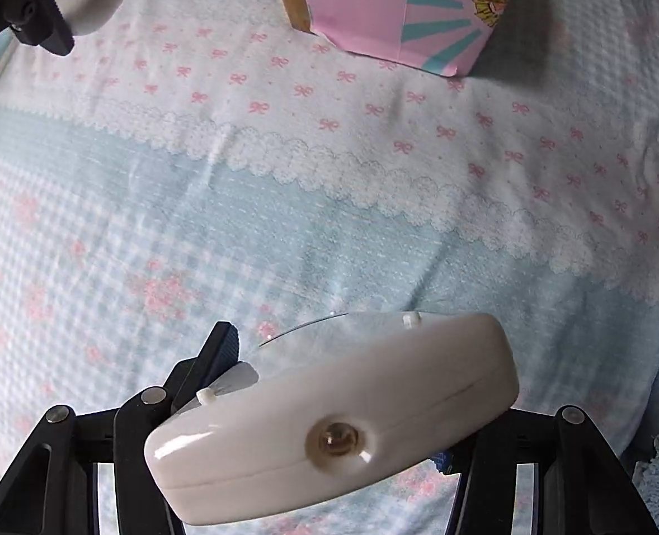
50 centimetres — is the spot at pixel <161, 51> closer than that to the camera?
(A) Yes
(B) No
A
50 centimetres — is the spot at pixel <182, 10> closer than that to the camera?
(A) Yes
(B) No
A
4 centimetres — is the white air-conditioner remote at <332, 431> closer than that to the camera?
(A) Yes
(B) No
B
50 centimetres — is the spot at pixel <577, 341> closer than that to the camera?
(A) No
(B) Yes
B
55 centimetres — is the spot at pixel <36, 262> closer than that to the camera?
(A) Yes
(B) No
A
